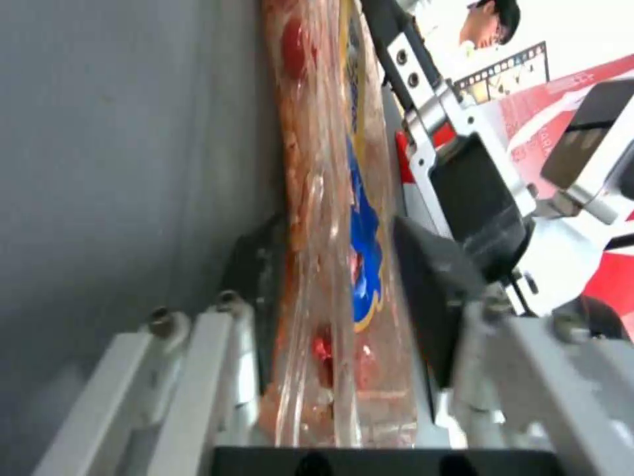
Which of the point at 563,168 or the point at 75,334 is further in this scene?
the point at 563,168

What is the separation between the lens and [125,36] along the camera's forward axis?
0.304 feet

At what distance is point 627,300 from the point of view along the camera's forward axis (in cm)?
26.3

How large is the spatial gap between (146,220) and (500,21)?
240.0 cm

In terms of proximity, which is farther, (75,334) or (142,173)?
(142,173)

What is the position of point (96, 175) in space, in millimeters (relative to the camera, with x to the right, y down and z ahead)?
(-55, -11, 79)

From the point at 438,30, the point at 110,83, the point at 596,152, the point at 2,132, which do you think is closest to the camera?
the point at 2,132

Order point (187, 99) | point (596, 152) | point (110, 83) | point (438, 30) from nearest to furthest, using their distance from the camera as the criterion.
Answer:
point (110, 83) < point (187, 99) < point (596, 152) < point (438, 30)

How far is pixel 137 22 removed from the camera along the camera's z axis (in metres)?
0.097

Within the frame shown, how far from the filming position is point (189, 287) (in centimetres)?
9.9

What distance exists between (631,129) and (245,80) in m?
0.167

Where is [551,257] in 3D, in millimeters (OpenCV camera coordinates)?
(110, 8, 148)

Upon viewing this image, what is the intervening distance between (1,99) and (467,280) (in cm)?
11.2

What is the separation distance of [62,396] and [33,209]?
0.099 ft

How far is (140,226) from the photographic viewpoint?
0.088m

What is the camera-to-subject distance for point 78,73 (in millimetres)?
79

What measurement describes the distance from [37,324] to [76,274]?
11 mm

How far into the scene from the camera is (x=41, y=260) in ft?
0.218

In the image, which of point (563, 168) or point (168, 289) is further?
point (563, 168)

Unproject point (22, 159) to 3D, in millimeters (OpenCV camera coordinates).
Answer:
(-62, -12, 67)

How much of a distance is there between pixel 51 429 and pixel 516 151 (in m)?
0.389

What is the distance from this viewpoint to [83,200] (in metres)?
0.076

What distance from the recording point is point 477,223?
146mm
